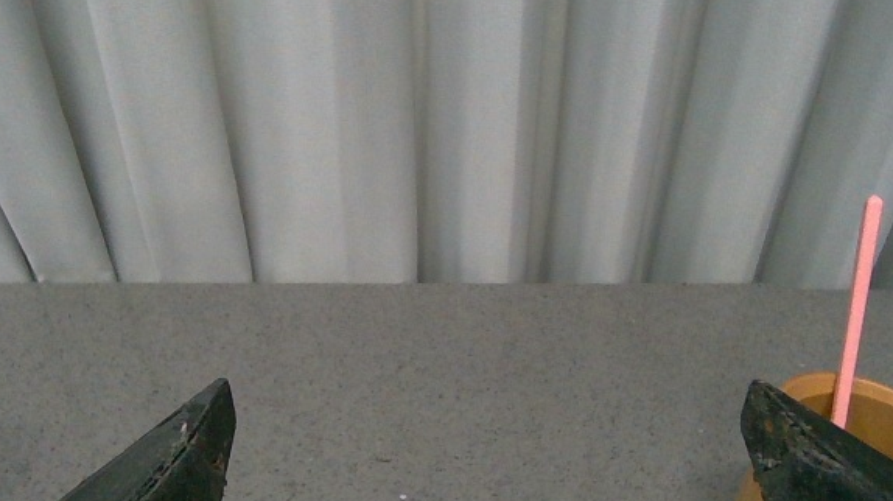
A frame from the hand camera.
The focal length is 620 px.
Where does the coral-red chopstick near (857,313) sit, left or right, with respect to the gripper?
right
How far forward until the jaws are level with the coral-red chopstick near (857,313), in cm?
18.0cm
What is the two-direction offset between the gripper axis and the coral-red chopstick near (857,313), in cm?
21.2cm right, 11.1cm down
